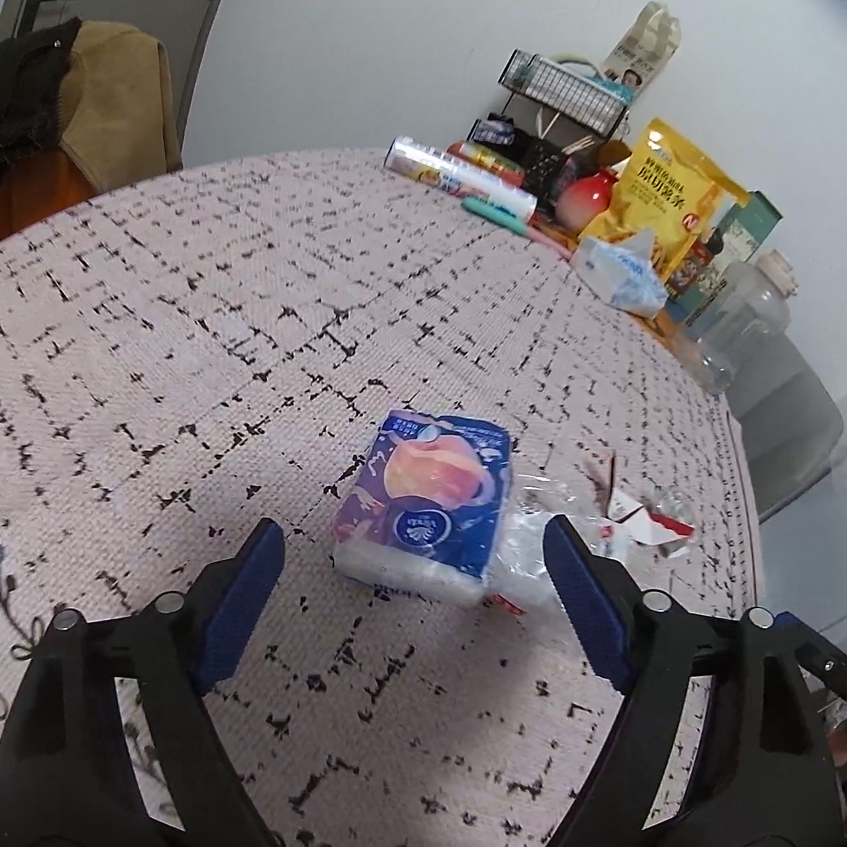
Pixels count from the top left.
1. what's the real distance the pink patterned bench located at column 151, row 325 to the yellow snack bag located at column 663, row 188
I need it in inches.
27.7 inches
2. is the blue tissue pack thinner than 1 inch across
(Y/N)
N
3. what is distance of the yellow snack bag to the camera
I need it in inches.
Approximately 18.8 inches.
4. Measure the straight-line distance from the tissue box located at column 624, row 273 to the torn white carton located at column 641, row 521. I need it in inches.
Estimated: 12.8 inches.
